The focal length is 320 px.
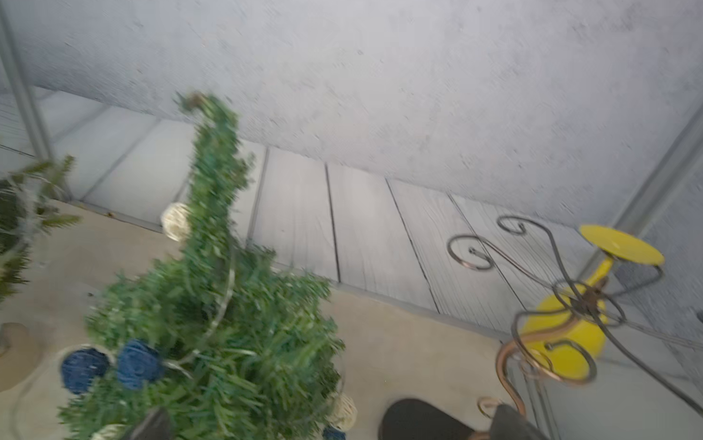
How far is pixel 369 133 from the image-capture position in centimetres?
58.4

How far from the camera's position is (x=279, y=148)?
0.643 m

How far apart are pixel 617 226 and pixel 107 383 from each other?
696mm

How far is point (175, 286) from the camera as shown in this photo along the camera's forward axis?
0.203m

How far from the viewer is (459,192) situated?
0.591 meters

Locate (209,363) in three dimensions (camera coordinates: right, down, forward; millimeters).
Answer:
(-89, 83, 192)

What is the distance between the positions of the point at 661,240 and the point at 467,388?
371 millimetres

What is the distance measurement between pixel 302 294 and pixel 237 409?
7.9cm

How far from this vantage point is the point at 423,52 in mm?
503

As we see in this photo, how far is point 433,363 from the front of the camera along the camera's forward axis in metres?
0.574

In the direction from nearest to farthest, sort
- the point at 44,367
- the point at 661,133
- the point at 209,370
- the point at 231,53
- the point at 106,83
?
the point at 209,370
the point at 44,367
the point at 661,133
the point at 231,53
the point at 106,83

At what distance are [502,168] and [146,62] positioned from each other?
2.307 ft

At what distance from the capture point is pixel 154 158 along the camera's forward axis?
2.305ft

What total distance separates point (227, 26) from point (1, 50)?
0.458 meters

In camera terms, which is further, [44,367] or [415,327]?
[415,327]

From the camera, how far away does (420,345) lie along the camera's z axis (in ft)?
1.963

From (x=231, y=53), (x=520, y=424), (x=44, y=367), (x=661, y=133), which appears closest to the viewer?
(x=520, y=424)

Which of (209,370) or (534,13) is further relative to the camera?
(534,13)

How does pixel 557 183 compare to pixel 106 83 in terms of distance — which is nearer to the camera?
pixel 557 183

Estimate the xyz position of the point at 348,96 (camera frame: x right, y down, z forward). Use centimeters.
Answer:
(-0.7, -19.9, 56.3)

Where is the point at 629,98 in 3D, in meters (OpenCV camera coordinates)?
(0.381, -0.155, 0.468)

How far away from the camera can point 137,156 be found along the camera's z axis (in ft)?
2.326

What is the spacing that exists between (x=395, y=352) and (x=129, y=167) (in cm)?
71.0
